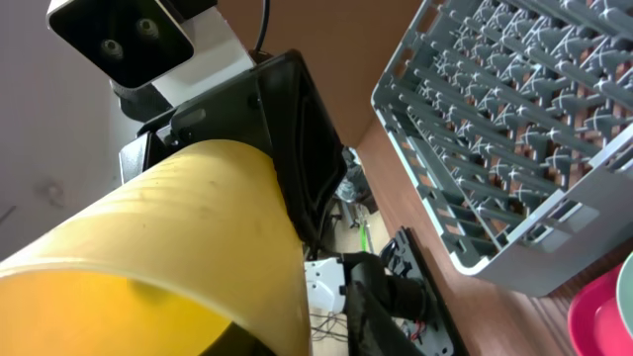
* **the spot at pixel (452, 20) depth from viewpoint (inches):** 23.7
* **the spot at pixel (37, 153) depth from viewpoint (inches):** 86.0
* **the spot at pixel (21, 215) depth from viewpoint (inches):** 94.4
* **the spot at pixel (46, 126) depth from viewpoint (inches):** 82.5
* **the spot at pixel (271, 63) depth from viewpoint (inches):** 5.6
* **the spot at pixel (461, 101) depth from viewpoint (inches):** 21.8
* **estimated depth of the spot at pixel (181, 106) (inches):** 6.6
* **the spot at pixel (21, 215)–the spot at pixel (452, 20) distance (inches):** 122.4
